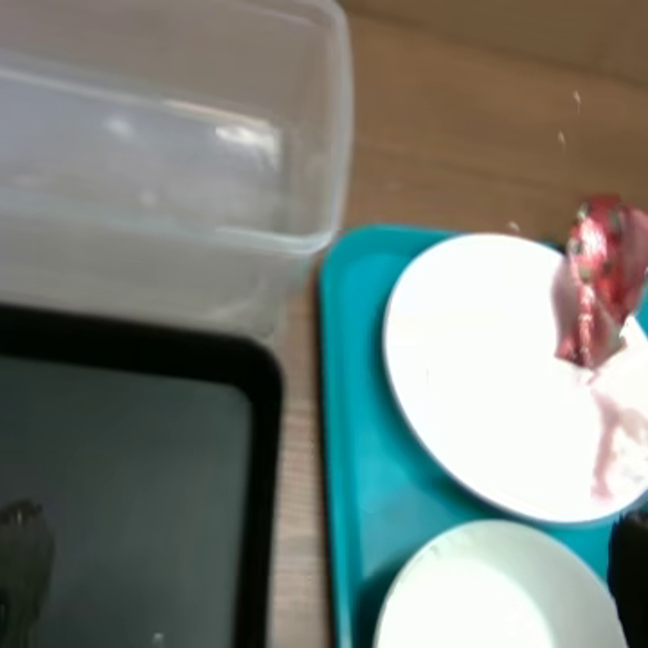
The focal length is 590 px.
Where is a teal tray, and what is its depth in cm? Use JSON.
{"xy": [396, 503], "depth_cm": 31.1}
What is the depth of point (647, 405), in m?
0.368
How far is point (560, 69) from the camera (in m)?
0.557
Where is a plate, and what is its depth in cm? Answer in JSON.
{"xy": [497, 402], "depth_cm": 35.1}
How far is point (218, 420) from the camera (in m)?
0.308
